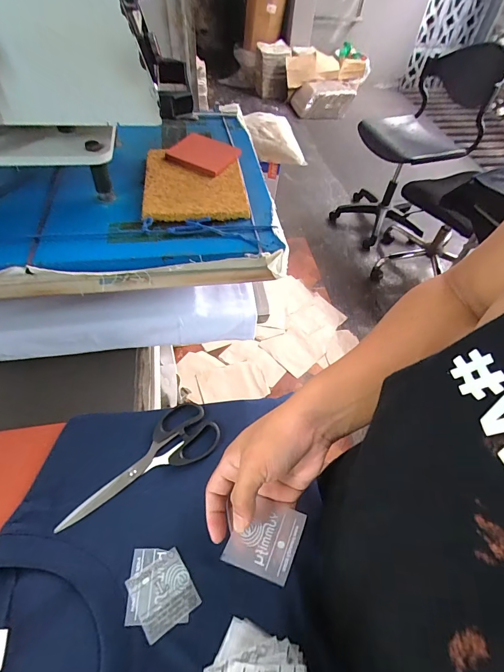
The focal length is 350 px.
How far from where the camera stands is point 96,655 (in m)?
0.289

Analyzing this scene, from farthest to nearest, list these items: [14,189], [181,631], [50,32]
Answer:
[14,189]
[50,32]
[181,631]

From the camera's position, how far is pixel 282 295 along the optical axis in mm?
1780

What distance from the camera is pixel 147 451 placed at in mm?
391

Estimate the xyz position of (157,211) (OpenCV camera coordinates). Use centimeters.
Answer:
(-12.0, -15.9, 44.9)

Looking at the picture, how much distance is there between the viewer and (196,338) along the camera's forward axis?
0.554 meters

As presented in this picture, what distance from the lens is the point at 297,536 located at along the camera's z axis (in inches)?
12.23

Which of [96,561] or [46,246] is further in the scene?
[46,246]

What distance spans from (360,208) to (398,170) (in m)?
0.326

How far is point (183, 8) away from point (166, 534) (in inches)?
68.65

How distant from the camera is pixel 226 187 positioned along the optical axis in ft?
1.620

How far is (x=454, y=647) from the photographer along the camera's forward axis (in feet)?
0.605

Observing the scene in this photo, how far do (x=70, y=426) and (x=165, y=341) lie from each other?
0.188 m

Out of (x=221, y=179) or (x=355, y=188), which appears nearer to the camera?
(x=221, y=179)

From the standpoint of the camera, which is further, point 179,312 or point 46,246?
point 179,312

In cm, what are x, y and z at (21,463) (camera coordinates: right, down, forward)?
(-24.1, 13.4, 36.8)

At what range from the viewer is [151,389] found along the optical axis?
1.833 ft

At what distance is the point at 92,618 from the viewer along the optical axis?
11.87 inches

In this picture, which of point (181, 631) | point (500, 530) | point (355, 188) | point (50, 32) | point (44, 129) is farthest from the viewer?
point (355, 188)

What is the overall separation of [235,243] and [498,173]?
1.079 m

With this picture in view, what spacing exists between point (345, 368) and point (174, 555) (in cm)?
24.4

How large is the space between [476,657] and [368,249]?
2231 mm

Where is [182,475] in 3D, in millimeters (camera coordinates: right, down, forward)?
(-75, 151, 380)
